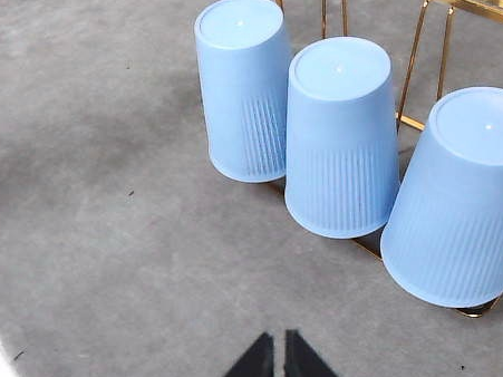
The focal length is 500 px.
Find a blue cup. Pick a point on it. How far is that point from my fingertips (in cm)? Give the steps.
Where the fingertips would meet: at (280, 349), depth ~ 12.3 cm
Blue cup: at (454, 232), depth ~ 26.2 cm
Forward = object depth - fingertip depth = 26.2 - 12.3 = 13.9 cm
Right of the fingertips ~ 9.2 cm
Down from the fingertips ~ -2.7 cm
Straight-line distance = sqrt(forward**2 + right**2 + down**2) = sqrt(13.9**2 + 9.2**2 + (-2.7)**2) = 16.9 cm
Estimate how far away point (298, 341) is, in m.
0.114
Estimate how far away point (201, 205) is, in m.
0.428
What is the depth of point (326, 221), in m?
0.323
